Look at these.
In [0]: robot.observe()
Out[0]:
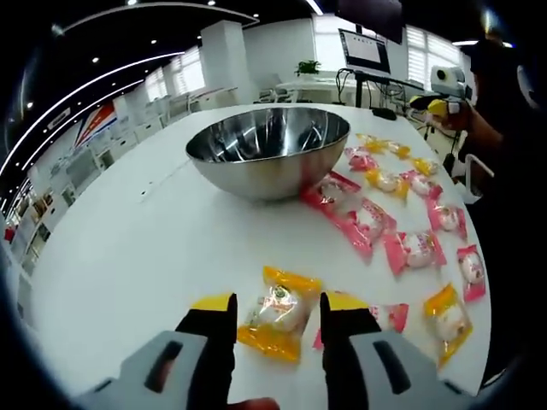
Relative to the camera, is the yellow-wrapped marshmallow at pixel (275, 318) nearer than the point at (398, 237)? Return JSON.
{"value": true}
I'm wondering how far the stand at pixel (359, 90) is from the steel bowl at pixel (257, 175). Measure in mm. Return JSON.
{"value_mm": 1040}
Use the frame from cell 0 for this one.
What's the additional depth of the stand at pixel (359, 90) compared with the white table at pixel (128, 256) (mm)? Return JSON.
{"value_mm": 622}
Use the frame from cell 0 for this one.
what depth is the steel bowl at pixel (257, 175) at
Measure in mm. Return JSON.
{"value_mm": 146}
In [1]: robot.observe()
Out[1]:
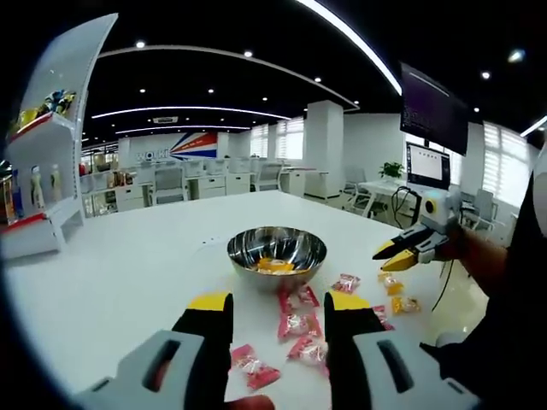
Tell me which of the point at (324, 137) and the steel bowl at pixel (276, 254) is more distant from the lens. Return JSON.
{"value": "point at (324, 137)"}
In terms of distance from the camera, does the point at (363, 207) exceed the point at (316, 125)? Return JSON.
{"value": false}
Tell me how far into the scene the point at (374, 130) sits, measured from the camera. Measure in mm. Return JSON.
{"value_mm": 4128}
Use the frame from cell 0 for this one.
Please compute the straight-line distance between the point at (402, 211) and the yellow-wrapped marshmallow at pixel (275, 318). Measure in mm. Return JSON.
{"value_mm": 196}
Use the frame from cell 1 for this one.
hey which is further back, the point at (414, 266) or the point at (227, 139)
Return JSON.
{"value": "point at (227, 139)"}
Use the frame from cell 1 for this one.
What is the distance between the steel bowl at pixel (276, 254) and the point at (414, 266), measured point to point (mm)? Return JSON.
{"value_mm": 407}
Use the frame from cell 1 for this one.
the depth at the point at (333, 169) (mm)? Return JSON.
{"value_mm": 4276}
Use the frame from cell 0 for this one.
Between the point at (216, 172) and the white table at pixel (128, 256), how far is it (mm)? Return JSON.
{"value_mm": 189}
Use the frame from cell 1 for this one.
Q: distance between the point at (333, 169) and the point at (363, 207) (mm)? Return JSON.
{"value_mm": 2098}
